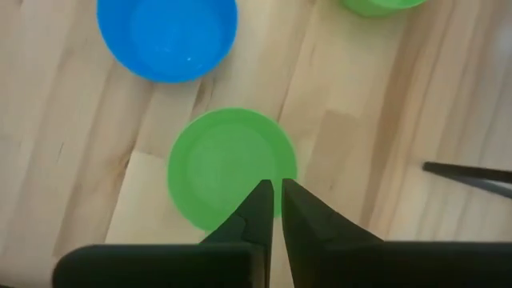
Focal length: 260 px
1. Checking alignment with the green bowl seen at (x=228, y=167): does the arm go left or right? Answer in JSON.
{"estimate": "left"}
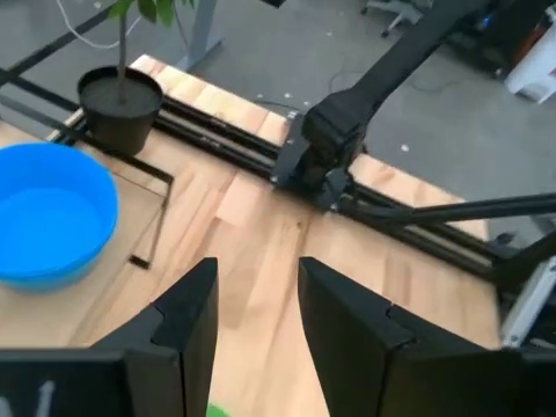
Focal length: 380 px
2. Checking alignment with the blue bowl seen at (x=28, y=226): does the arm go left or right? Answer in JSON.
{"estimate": "left"}
